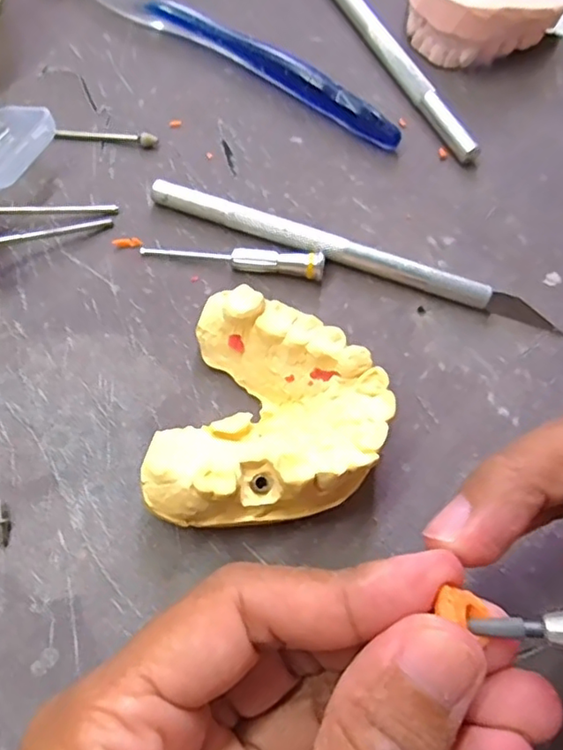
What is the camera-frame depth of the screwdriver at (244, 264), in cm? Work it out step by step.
Edges: (140, 255), (324, 267)
Physical span across the view ≈ 6.1 cm
Span in pixels = √((324 − 140)² + (267 − 255)²) = 184 px
Focal length ≈ 580 px
Depth = focal length × physical span / span in pixels = 580 × 6.1 / 184 = 19.2 cm
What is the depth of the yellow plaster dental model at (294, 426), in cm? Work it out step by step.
Edges: (277, 300), (186, 528)
Physical span across the view ≈ 6.9 cm
Span in pixels = √((277 − 186)² + (528 − 300)²) = 245 px
Depth = focal length × physical span / span in pixels = 580 × 6.9 / 245 = 16.3 cm
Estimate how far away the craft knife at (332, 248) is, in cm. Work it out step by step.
Edges: (152, 190), (547, 319)
Physical span across the view ≈ 13.7 cm
Span in pixels = √((547 − 152)² + (319 − 190)²) = 416 px
Depth = focal length × physical span / span in pixels = 580 × 13.7 / 416 = 19.1 cm
